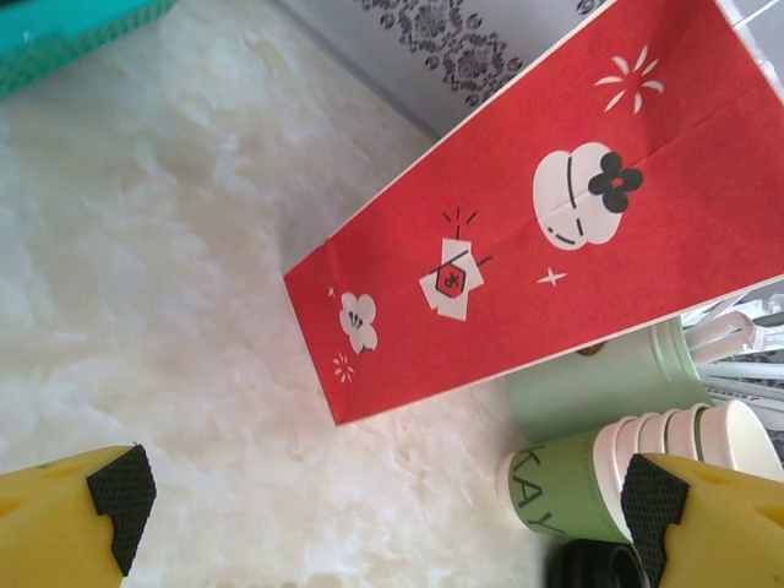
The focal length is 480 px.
[request] How would the fingertips need to move, in centimetres along the camera axes x right, y down, z forward, to reach the green cup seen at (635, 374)? Give x, y, z.
[reply] (18.9, 2.3, 26.7)
